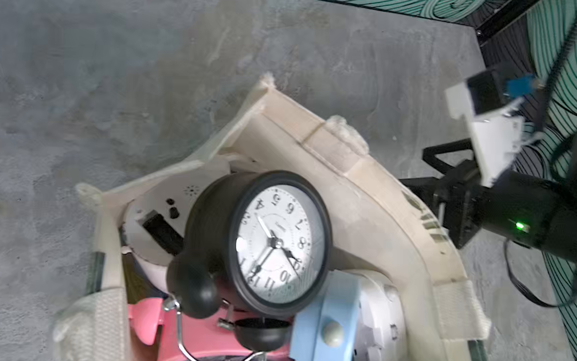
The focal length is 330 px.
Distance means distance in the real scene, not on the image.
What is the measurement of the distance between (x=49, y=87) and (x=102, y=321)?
361 millimetres

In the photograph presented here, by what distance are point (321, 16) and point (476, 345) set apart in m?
0.54

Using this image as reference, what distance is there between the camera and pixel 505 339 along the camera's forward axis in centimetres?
55.7

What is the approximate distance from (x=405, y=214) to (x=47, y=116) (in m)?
0.41

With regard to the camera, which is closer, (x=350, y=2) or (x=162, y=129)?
(x=162, y=129)

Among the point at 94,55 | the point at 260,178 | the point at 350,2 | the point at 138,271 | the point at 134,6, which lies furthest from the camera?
the point at 350,2

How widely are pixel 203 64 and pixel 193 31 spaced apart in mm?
52

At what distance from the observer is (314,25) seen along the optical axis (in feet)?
1.94

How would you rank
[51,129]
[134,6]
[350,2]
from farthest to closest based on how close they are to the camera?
[350,2] > [134,6] > [51,129]

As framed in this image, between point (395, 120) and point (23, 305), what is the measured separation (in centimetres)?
58.1

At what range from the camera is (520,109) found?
311mm

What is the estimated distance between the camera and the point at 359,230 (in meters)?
0.28

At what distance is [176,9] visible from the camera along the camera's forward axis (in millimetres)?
501

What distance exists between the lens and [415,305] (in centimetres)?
26.1

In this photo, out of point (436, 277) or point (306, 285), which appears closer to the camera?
point (306, 285)

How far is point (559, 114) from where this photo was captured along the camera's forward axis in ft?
2.27

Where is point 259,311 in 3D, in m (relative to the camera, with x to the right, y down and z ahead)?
(-0.016, 0.069, 0.179)

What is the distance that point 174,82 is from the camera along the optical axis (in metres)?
0.47

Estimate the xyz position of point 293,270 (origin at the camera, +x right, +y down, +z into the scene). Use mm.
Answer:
(3, 53, 203)

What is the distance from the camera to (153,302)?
231 millimetres

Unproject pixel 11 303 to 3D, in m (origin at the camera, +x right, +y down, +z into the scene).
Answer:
(-0.281, 0.118, 0.330)

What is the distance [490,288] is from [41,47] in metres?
0.76

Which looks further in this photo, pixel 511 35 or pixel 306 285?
pixel 511 35
